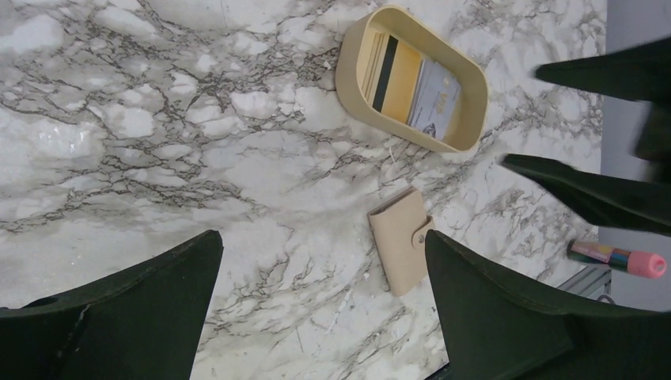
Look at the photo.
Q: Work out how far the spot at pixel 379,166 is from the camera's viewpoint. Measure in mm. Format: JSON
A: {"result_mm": 372}
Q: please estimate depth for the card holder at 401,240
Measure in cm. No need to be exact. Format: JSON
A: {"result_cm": 38}
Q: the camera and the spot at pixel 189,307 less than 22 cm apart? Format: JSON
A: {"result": true}
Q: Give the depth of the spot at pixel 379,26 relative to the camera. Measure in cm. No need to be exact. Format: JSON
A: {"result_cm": 34}
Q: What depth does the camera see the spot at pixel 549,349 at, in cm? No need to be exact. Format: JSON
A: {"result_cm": 6}
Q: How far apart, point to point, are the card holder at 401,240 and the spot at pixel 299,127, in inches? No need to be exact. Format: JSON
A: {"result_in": 6}
